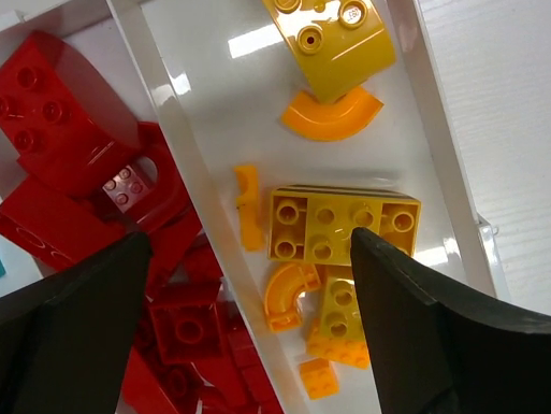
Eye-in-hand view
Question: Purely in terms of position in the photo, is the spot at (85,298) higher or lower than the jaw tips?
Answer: Lower.

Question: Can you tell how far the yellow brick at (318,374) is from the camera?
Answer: 215 millimeters.

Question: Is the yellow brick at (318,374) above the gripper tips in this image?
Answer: No.

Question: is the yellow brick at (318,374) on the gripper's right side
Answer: Yes.

